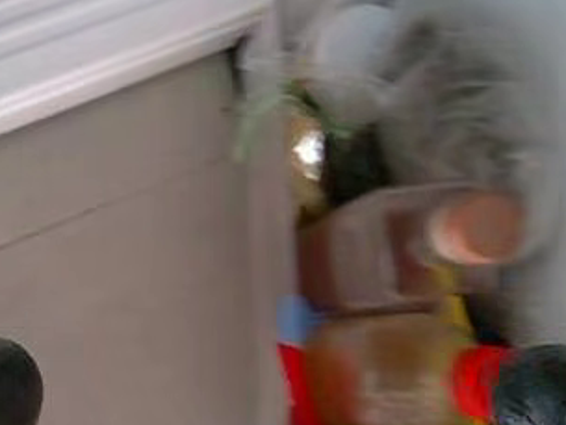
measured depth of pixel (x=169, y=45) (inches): 24.7
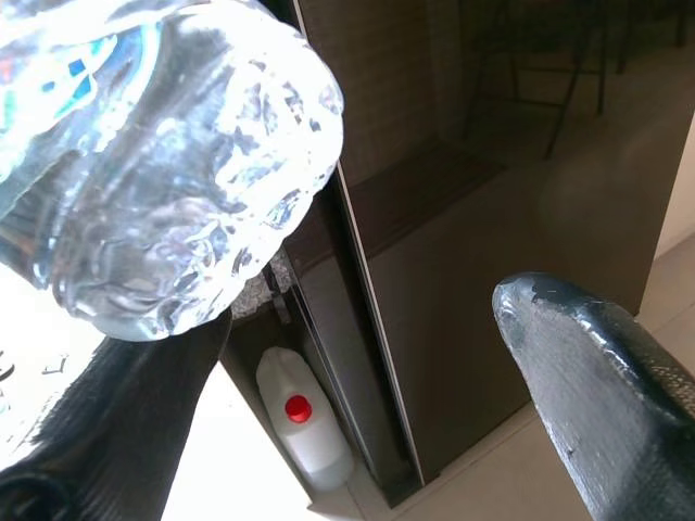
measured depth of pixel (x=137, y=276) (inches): 2.9
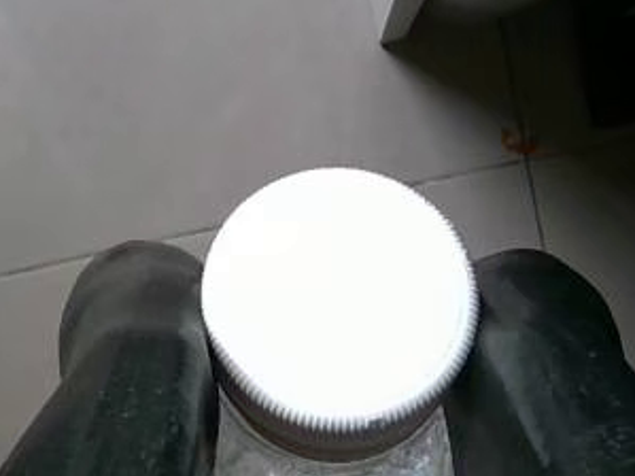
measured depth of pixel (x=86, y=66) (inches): 25.1
